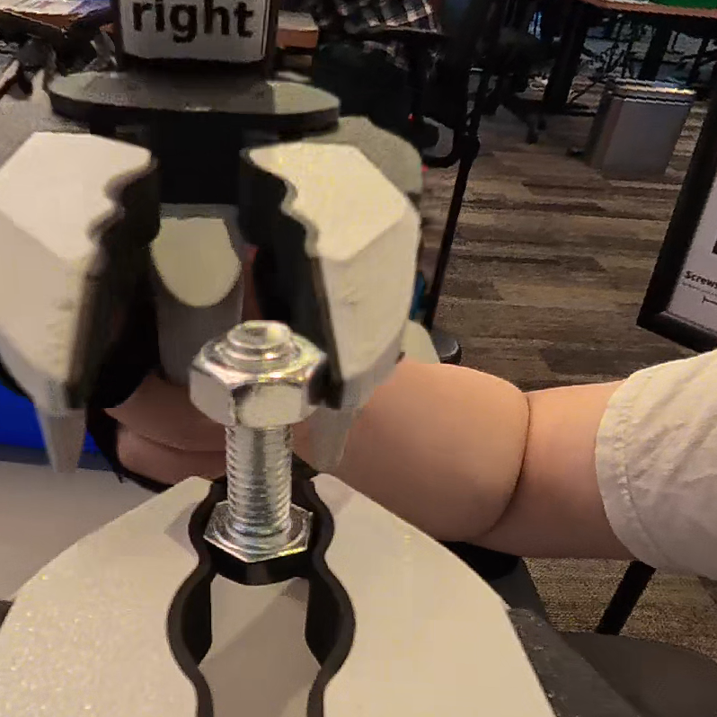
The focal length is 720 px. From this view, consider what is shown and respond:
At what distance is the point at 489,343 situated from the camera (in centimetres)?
244.5

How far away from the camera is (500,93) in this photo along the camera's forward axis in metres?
5.16

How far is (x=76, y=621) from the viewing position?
3.24 inches

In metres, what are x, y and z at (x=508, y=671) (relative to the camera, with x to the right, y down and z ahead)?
(0.018, 0.037, 0.082)

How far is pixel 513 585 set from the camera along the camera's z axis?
46.5 cm

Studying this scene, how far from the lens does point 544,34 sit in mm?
5580

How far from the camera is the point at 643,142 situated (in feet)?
14.28

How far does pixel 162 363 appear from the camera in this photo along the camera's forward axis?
20.0 cm

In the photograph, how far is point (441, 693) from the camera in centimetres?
7.8

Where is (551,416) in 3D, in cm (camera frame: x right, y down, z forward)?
(10.6, 3.8, 42.9)

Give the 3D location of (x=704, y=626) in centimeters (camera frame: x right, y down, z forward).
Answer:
(68.9, 55.0, 146.4)

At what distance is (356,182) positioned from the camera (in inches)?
5.97
